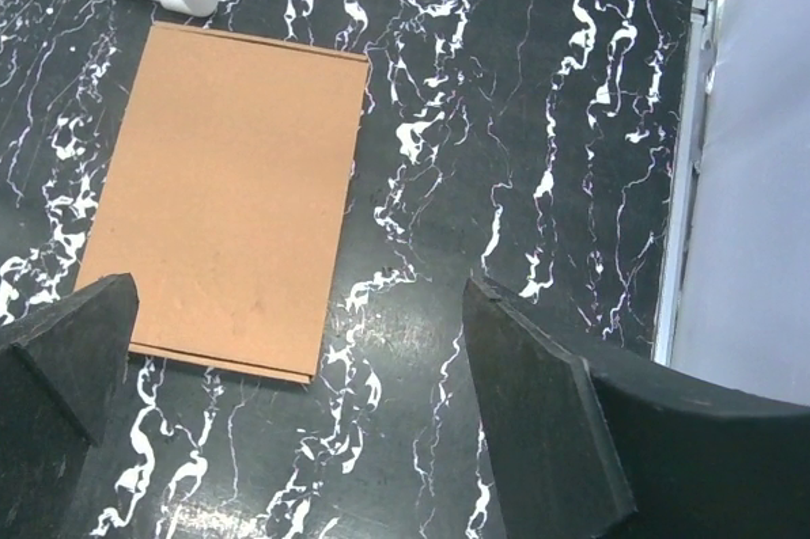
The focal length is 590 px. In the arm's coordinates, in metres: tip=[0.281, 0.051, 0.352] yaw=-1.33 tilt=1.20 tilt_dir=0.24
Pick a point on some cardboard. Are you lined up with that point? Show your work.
Cardboard: at (226, 182)
Where the gripper would land if lowered straight down: (309, 372)
Gap right in the image ≈ -0.062 m
Gap up in the image ≈ 0.140 m
Image right, in the arm's axes = (cos(yaw), sin(yaw)) = (cos(-1.33), sin(-1.33)) = (0.238, -0.971)
Image up, in the arm's axes = (-sin(yaw), cos(yaw)) = (0.971, 0.238)
Move = gap right * image right + gap up * image up = -0.062 * (0.238, -0.971) + 0.140 * (0.971, 0.238) = (0.121, 0.094) m
Target = tip + move = (0.281, 0.051) + (0.121, 0.094) = (0.402, 0.145) m
Distance to move = sqrt(0.121^2 + 0.094^2) = 0.153 m
Lined up (within 0.02 m)? 0.153 >= 0.02, so no
